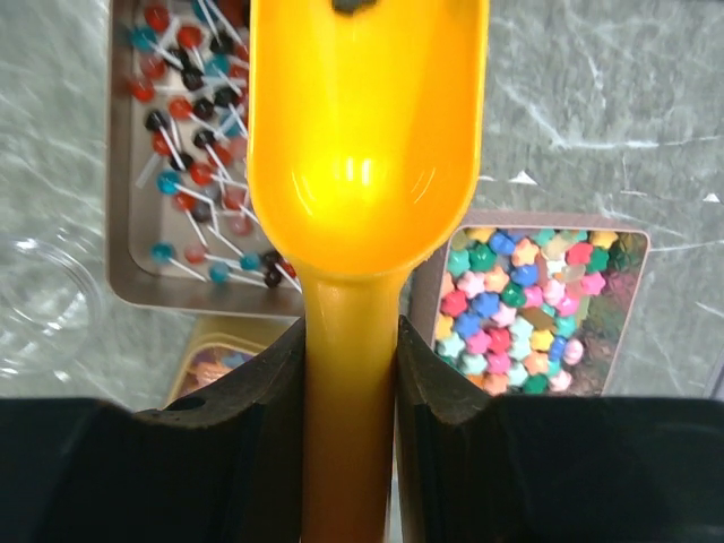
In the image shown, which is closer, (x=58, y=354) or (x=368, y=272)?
(x=368, y=272)

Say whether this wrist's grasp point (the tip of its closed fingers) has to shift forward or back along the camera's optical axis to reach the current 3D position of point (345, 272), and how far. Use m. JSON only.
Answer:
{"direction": "back", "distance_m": 0.045}

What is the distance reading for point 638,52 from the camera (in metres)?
0.34

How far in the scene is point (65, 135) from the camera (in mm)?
278

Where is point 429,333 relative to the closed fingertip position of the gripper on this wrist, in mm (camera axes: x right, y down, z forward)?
(49, 29, 186)

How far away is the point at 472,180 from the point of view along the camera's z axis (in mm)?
102

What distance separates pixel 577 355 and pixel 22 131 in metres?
0.45

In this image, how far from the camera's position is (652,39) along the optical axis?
339mm

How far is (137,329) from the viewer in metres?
0.33

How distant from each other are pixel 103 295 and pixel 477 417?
0.34m

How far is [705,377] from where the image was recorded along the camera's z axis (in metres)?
0.49

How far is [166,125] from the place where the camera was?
279 millimetres

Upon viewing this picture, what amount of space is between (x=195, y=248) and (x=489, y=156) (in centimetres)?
22.9

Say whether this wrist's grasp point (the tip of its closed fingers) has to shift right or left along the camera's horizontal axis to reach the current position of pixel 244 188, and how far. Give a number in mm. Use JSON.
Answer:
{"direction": "left", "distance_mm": 80}

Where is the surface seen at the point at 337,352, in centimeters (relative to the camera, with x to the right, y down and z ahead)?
(-0.8, 2.0, 10.8)

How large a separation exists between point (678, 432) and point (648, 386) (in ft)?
1.74

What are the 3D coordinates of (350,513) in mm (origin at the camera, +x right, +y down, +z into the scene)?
(-5, 63, 115)

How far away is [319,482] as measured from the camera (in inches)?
4.50

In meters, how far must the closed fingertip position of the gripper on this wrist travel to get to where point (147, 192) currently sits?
0.21

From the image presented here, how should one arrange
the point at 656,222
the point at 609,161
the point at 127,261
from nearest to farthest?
1. the point at 127,261
2. the point at 609,161
3. the point at 656,222

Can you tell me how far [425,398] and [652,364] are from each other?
1.586 feet

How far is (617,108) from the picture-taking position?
0.35m

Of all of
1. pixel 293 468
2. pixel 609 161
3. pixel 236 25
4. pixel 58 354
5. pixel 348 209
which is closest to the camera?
pixel 293 468

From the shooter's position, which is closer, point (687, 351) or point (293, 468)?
point (293, 468)

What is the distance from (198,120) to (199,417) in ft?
0.86

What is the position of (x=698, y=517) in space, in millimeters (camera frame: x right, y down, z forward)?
(21, 16, 29)

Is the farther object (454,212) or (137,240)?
(137,240)
